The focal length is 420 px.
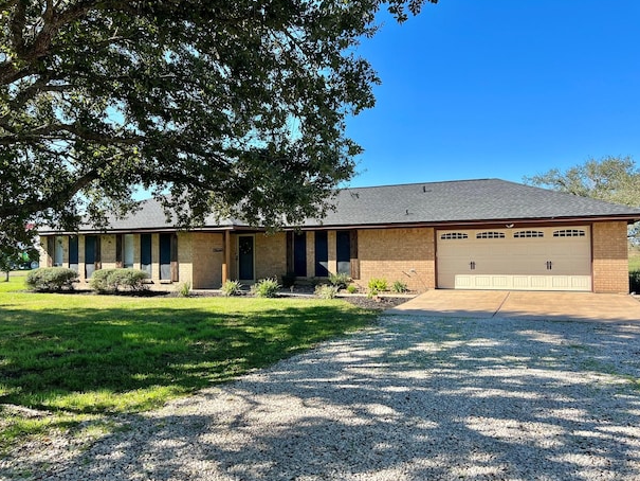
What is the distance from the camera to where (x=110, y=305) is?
522 inches

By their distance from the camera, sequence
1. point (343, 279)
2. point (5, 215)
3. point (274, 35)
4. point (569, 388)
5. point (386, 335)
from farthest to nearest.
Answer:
point (343, 279), point (386, 335), point (274, 35), point (5, 215), point (569, 388)

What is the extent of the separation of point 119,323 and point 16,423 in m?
5.80

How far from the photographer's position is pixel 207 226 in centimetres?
1684

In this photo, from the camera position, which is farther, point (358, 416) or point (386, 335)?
point (386, 335)

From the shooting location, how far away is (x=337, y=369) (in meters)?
5.83

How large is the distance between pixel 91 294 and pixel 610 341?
17873mm

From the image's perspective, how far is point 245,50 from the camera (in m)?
6.05

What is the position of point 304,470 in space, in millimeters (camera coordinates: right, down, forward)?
(-116, 1687, 3061)

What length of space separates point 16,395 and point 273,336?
4.20m

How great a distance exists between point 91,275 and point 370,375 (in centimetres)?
1856

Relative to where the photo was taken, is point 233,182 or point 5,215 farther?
point 233,182

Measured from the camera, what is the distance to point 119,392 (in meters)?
4.96

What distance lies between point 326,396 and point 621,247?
44.9ft

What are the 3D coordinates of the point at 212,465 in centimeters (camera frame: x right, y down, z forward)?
(-81, 169, 314)

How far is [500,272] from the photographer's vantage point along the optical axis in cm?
1575

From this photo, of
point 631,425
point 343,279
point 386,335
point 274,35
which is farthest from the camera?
point 343,279

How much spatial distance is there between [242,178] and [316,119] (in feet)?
5.21

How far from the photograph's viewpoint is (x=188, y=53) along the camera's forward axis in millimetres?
6883

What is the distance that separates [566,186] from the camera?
3858cm

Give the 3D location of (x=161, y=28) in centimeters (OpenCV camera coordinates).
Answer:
(-219, -293, 576)

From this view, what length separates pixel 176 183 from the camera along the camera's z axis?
8122mm

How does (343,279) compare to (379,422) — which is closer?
(379,422)
